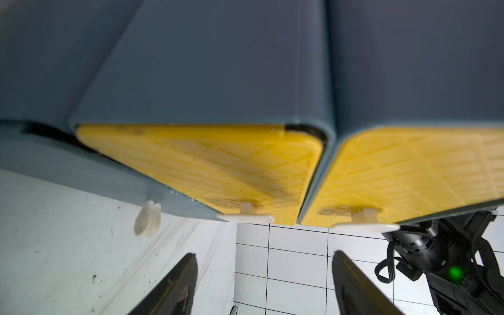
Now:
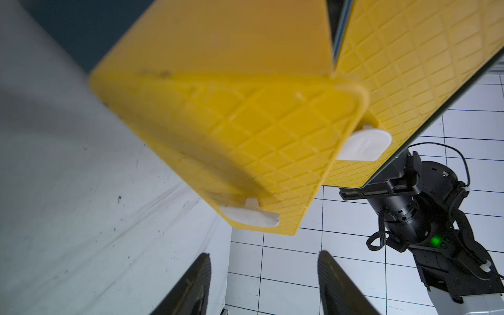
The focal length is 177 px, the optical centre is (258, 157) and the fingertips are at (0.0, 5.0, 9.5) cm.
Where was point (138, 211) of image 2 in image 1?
[121, 276]
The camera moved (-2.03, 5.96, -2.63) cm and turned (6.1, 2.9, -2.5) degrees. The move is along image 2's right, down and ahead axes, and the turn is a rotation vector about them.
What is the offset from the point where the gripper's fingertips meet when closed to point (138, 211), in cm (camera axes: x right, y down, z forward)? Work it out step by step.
In image 1: (121, 276)
Lens distortion: small
Without the rotation = (121, 276) rotated by (-6.1, -2.9, 2.5) degrees = (87, 305)
Parallax in y = 305 - 211 = 94 px
Pixels from centre = 305 - 157 = 148 px
Depth = (focal length × move down - pixels from centre × move ahead) / parallax = (177 × 5.96 - 148 × (-2.63)) / 94 = (1054.92 - (-389.24)) / 94 = 1444.16 / 94 = 15.4 cm
Right of the camera ≈ -10.5 cm
Down from the camera ≈ 4.4 cm
Offset = (right, down, depth) - fingertips = (-10.5, 4.4, 15.4) - (0.0, 5.0, 9.5) = (-10.5, -0.6, 5.9) cm
Between the fingers? no
